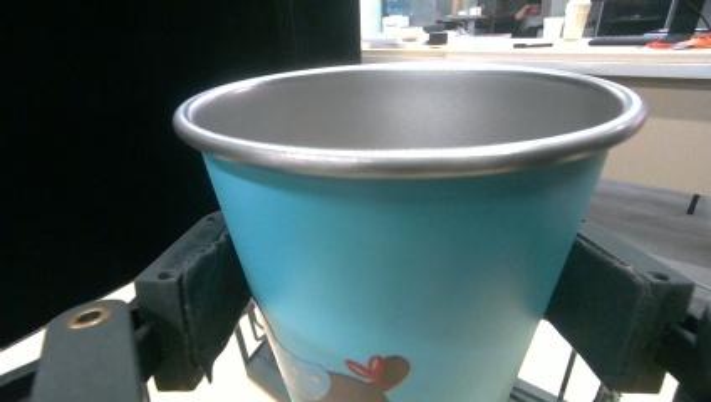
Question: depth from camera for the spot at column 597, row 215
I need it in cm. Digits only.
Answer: 168.0

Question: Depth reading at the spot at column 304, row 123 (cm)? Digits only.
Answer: 11.6

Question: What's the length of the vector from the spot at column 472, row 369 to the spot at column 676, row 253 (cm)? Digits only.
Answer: 182.7

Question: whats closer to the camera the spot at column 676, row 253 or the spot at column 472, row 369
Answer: spot at column 472, row 369

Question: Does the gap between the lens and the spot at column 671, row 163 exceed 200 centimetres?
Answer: No.

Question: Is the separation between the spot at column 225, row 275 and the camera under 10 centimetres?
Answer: Yes.

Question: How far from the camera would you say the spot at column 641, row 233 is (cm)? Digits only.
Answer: 152.9

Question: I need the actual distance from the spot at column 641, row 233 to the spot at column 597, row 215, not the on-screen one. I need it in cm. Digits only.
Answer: 18.7

